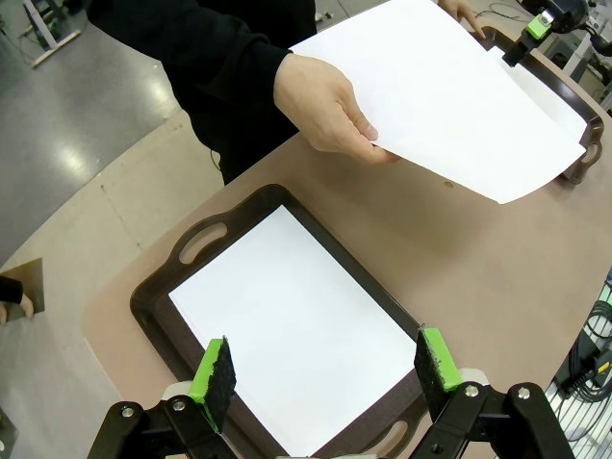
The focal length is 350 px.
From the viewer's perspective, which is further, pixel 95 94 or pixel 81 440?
pixel 95 94

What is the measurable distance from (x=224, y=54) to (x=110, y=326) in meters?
0.42

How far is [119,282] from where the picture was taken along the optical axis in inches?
19.22

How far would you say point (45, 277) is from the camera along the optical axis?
140.2 cm

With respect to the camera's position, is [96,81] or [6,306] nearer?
[6,306]

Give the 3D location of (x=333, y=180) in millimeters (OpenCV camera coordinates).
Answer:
(44, -78, 548)

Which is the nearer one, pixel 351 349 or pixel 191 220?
pixel 351 349

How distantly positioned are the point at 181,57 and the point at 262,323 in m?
0.36

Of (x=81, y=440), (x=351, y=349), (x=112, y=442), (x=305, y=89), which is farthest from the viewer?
(x=81, y=440)

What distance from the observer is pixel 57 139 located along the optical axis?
1.72 metres

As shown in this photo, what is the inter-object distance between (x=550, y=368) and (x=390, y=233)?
0.36m

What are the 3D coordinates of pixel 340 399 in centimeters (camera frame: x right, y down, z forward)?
(4.6, 22.7, 42.5)

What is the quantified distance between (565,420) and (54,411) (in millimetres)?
1921

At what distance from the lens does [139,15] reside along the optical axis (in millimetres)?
331

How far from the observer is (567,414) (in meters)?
0.51

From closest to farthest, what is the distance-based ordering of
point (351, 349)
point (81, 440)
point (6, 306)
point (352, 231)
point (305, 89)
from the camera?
1. point (305, 89)
2. point (351, 349)
3. point (352, 231)
4. point (81, 440)
5. point (6, 306)

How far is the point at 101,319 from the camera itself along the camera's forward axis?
1.533 ft

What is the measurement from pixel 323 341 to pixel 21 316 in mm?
1760

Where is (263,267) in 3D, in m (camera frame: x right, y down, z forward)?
(-0.061, 0.055, 0.491)

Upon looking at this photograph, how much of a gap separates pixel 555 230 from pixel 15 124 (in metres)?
2.97

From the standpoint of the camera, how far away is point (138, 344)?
17.94 inches

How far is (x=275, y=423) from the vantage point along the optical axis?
0.41 meters

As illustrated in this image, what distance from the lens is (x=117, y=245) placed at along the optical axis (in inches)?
57.56
